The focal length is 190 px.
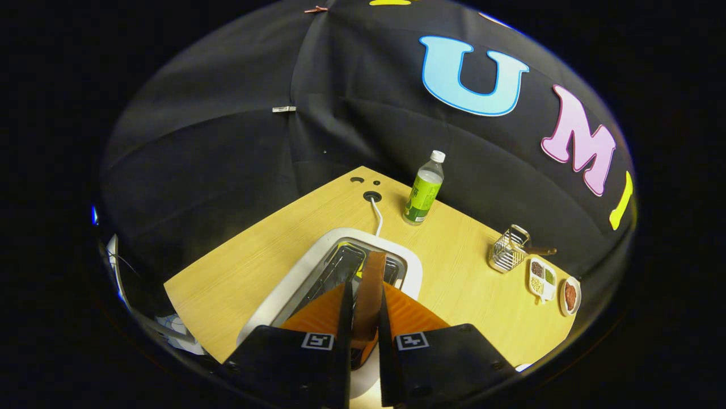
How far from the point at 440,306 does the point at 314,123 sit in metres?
0.80

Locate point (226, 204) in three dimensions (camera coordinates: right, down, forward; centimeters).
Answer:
(-56.7, -3.6, 58.4)

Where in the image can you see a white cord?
[380,225]

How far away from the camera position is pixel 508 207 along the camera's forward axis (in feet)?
1.58

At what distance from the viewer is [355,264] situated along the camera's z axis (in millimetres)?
180

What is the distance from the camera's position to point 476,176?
0.50m

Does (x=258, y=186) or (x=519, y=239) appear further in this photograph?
(x=258, y=186)

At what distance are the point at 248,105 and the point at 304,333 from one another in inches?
29.23

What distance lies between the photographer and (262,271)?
306 mm

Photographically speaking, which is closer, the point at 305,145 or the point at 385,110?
the point at 385,110

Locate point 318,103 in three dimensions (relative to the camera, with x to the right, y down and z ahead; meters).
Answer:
(-0.197, -0.491, 0.600)

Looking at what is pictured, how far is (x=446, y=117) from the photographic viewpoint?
1.474 ft

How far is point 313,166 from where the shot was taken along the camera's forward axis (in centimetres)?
78.6

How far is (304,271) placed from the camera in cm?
16.5

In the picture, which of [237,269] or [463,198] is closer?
[237,269]

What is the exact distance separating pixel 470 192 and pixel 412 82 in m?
0.45

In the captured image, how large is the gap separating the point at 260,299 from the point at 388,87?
2.382ft

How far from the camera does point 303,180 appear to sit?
0.82 metres
